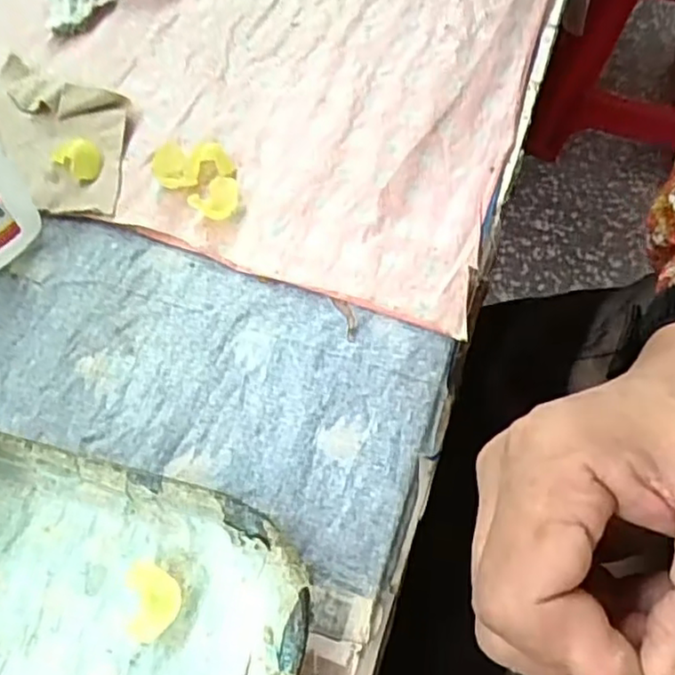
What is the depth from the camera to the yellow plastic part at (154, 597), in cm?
22.3
